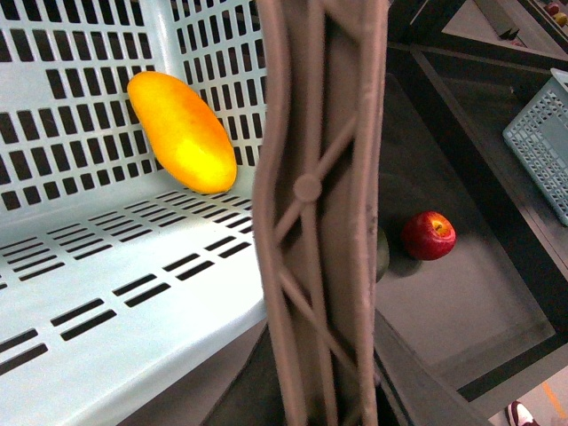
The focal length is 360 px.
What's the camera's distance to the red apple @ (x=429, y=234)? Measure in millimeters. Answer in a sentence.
From the viewpoint of this photo, the red apple @ (x=429, y=234) is 548 millimeters away.

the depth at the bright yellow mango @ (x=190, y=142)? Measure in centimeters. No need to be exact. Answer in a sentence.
The bright yellow mango @ (x=190, y=142) sits 29 centimeters from the camera.

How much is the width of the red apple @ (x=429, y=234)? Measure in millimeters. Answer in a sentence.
To grasp the red apple @ (x=429, y=234), the gripper must open about 81 millimeters.

